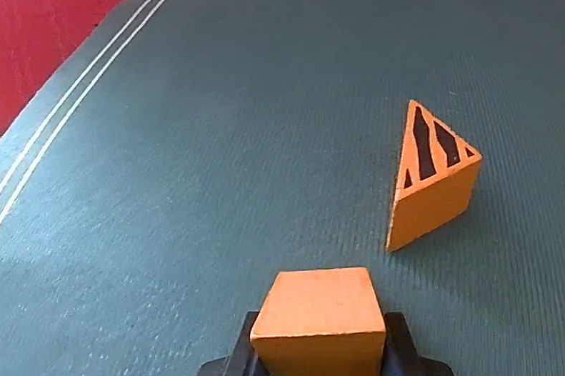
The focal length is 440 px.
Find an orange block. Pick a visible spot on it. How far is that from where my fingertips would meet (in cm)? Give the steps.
Where the fingertips would meet: at (329, 326), depth ≈ 13.1 cm
Orange block: at (320, 328), depth ≈ 10.0 cm
Ahead = object depth - fingertip depth = 10.0 - 13.1 = -3.1 cm
Right of the fingertips ≈ -0.2 cm
Down from the fingertips ≈ -0.8 cm
Total distance = √(ahead² + right² + down²) = √((-3.1)² + (-0.2)² + (-0.8)²) = 3.2 cm
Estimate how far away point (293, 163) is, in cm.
19.3
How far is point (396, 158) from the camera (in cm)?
19.6
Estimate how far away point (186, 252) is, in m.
0.16
